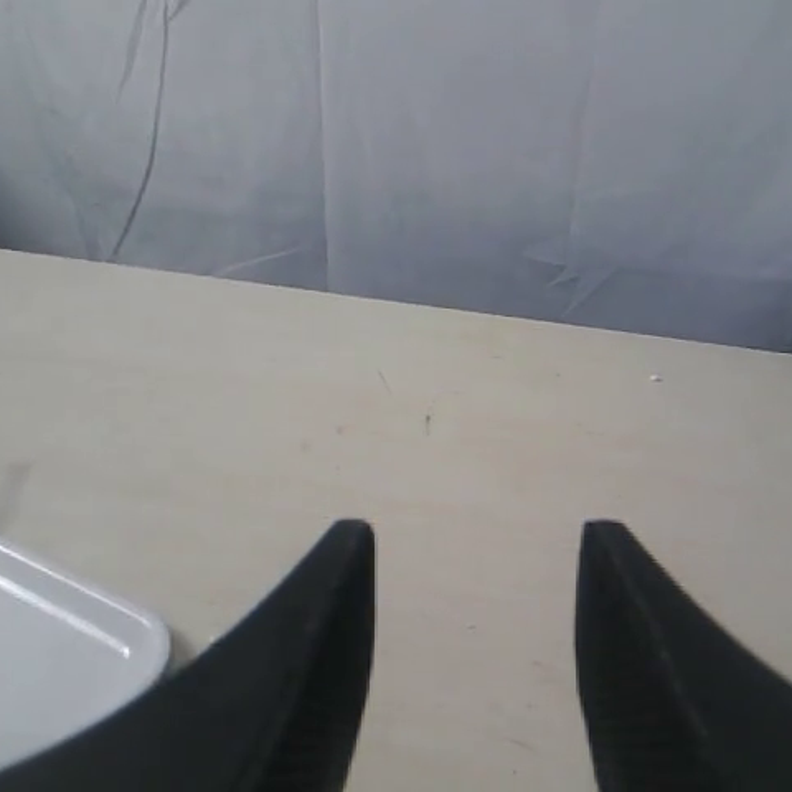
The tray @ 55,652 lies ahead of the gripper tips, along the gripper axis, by 0.183 m.
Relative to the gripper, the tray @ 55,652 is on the left.
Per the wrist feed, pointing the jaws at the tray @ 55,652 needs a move down.
